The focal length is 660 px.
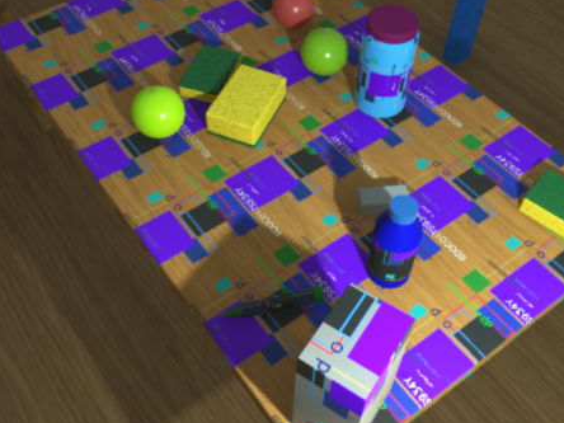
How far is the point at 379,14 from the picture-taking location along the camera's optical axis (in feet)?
2.787

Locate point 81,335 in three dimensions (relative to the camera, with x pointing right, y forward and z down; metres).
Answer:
(-0.482, 1.606, 0.300)

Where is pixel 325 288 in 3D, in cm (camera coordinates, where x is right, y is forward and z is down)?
(5.1, 77.2, 9.0)

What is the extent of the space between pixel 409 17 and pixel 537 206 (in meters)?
0.288

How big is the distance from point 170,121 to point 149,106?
0.034 meters

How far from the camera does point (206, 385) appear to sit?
1535 millimetres

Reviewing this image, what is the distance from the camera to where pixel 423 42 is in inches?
90.14

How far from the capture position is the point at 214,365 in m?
1.565

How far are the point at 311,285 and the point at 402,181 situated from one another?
0.660 ft

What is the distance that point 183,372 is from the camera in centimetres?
155.3

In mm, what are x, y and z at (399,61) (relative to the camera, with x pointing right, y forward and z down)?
(152, 855, -194)

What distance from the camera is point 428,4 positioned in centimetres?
242.2

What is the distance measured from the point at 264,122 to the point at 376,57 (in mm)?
173

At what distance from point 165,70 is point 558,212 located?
58.7 centimetres

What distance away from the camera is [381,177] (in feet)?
2.872

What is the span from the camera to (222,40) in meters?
1.042

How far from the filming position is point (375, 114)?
93.2cm
